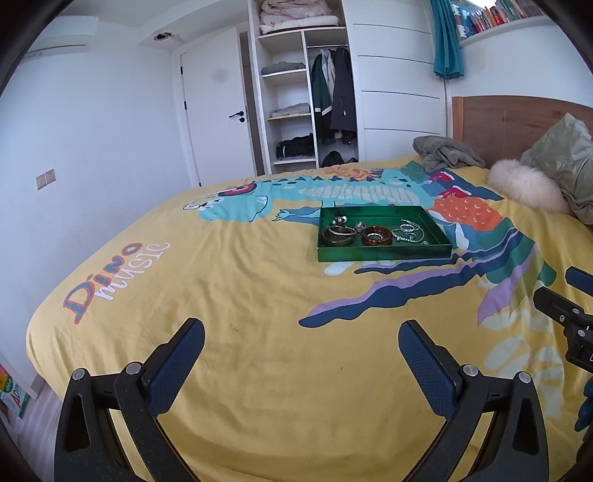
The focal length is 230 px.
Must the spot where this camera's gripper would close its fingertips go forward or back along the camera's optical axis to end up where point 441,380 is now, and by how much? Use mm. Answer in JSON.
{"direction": "back", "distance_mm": 68}

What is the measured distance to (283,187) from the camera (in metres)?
0.957

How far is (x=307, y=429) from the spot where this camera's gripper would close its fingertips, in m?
0.179

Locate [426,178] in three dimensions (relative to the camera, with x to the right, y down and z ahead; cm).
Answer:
(54.0, -31.9, 84.5)

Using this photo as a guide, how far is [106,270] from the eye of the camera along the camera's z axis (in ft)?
1.735

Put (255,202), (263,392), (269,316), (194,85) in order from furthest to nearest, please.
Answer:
(194,85), (255,202), (269,316), (263,392)

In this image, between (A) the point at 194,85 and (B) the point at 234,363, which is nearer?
(B) the point at 234,363

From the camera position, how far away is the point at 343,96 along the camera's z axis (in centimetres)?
137.7

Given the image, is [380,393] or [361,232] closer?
[380,393]

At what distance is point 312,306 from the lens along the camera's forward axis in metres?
0.374

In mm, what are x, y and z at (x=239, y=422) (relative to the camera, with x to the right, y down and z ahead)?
(-74, 203, 210)

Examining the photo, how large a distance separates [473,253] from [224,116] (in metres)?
2.299

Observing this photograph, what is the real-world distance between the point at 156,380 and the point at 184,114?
2.818 metres

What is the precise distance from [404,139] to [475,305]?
1.564 metres

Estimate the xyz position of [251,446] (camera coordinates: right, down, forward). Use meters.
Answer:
(-0.056, 0.218, 0.183)

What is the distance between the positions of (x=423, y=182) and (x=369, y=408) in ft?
2.943

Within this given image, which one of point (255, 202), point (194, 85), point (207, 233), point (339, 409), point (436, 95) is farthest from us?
point (194, 85)

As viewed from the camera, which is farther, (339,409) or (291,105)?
(291,105)

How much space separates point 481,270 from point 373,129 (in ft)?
4.781

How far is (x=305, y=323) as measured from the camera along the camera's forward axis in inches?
13.57

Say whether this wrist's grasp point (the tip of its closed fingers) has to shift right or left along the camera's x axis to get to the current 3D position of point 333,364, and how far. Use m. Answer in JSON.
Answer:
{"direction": "right", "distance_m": 0.043}

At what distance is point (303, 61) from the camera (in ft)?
4.543

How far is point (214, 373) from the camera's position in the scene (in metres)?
0.271

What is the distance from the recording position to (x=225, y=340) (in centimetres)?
32.3

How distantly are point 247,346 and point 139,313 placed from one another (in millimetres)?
248

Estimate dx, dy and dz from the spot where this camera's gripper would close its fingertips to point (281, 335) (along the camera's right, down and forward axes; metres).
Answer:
(-0.029, 0.091, 0.199)

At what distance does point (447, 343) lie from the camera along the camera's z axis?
10.23 inches
